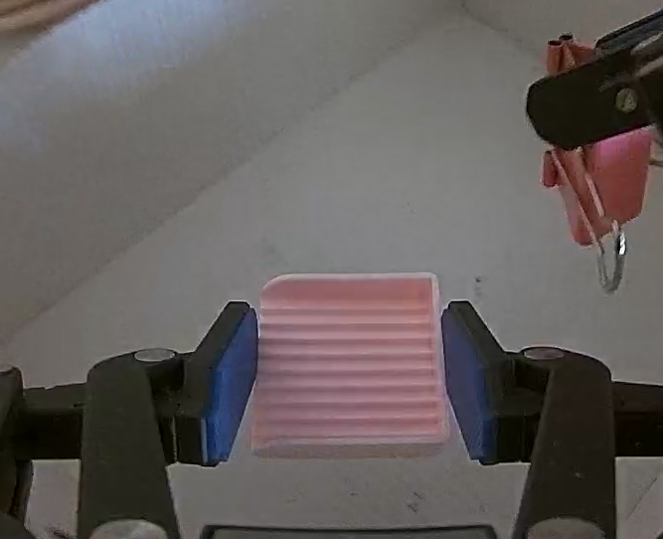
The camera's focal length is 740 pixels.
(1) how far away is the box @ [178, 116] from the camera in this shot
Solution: approximately 9.9 inches
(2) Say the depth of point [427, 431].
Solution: approximately 5.5 inches
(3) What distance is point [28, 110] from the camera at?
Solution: approximately 8.0 inches
